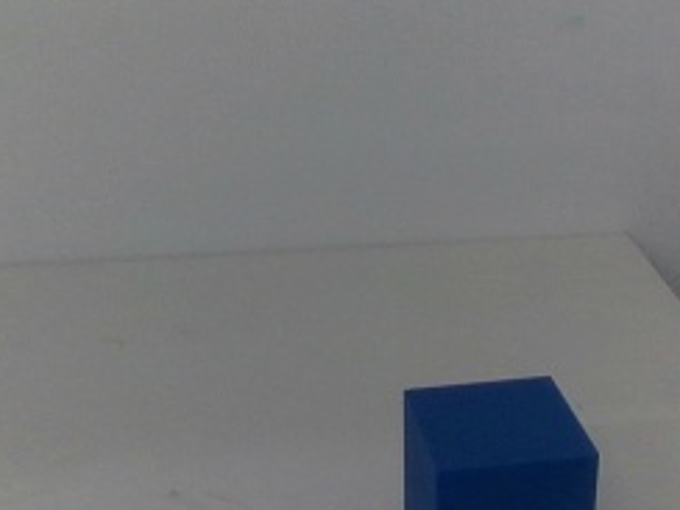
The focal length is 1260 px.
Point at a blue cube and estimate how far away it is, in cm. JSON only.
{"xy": [497, 450], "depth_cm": 38.6}
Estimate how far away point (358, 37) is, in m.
0.619
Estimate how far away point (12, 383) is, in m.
0.537
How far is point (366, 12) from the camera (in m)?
0.615
